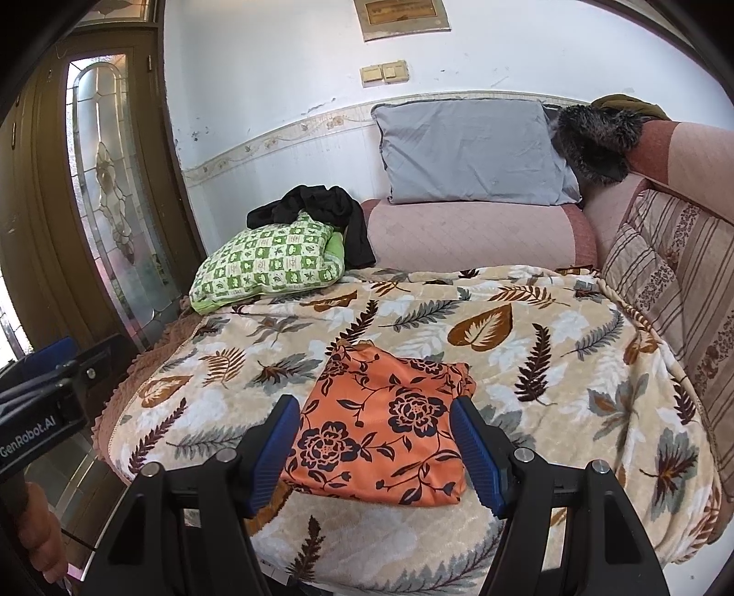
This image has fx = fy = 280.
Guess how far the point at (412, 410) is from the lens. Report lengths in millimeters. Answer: 355 mm
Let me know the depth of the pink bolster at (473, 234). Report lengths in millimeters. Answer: 731 mm
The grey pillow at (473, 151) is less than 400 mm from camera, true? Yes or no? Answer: No
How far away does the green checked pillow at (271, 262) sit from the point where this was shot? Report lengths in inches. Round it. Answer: 29 in
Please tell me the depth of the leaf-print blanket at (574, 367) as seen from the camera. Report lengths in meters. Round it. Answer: 0.42 m
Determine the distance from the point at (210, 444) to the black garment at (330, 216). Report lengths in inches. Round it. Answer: 28 in
